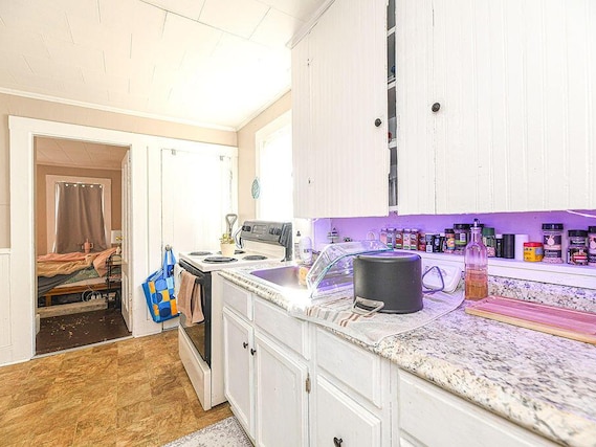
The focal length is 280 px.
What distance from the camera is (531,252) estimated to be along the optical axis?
3.19ft

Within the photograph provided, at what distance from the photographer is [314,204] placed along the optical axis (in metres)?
1.63

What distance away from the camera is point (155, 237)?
10.2 feet

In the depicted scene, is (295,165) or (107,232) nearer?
(295,165)

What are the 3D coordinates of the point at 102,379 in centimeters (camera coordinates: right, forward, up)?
(-152, 219, -121)

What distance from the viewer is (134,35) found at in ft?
5.80

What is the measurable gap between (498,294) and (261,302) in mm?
959

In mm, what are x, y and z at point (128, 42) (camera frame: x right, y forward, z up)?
(-1105, 1838, 1183)

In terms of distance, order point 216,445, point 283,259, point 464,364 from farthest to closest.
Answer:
point 283,259
point 216,445
point 464,364

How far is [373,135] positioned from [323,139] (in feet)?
1.23

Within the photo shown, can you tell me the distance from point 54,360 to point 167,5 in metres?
2.95

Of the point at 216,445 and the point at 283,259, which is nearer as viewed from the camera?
the point at 216,445

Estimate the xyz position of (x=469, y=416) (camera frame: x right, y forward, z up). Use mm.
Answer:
(336, 546, -376)

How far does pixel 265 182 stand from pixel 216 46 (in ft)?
4.19

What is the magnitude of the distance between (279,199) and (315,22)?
1.48m

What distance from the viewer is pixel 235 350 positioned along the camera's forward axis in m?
1.62

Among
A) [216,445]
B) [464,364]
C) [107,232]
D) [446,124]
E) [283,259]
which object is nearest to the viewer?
[464,364]

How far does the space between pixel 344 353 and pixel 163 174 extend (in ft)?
9.85

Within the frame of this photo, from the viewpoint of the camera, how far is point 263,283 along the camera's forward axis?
1.37 meters

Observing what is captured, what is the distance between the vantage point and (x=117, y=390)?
80.4 inches

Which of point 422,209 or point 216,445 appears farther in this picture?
point 216,445

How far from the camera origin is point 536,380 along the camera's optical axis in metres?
0.52

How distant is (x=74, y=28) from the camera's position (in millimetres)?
1705
